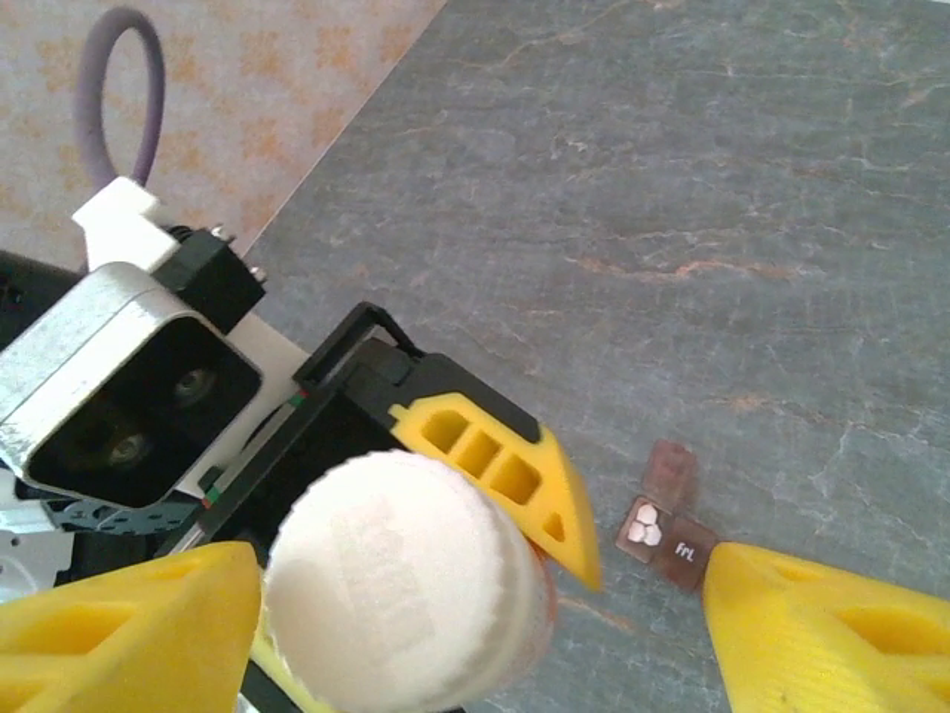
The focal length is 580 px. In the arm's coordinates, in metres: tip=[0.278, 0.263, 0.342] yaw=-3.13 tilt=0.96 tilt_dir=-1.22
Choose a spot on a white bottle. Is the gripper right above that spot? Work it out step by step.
White bottle: at (410, 602)
Where the gripper would land: (483, 570)
Gap right in the picture ≈ -0.008 m
Gap up in the picture ≈ -0.006 m
Picture right, in the arm's axes = (cos(yaw), sin(yaw)) = (cos(-3.13), sin(-3.13)) = (-1.000, -0.012)
Picture up, in the arm's axes = (-sin(yaw), cos(yaw)) = (0.012, -1.000)
Move = gap right · picture right + gap up · picture up = -0.008 · (-1.000, -0.012) + (-0.006) · (0.012, -1.000) = (0.008, 0.006) m
New position = tip + move = (0.278, 0.263) + (0.008, 0.006) = (0.286, 0.269) m
Length of the move = √(0.008² + 0.006²) = 0.010 m
Lined up (within 0.02 m)? 0.010 < 0.02, so yes
